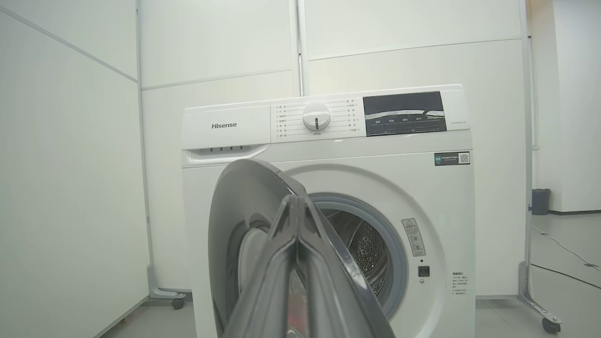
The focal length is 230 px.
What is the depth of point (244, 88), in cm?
108.8
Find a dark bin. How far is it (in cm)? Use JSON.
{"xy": [541, 194], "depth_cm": 246.0}
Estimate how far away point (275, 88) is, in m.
1.07
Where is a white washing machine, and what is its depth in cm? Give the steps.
Pixel: (372, 147)
Edge pixels: (186, 217), (474, 211)
Apparent span = √((474 − 186)² + (217 − 211)²) = 288 px
Physical span ≈ 60.3 cm
Depth = focal length × physical span ÷ apparent span = 230 × 60.3 ÷ 288 = 48.2 cm
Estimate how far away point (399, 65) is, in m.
0.96
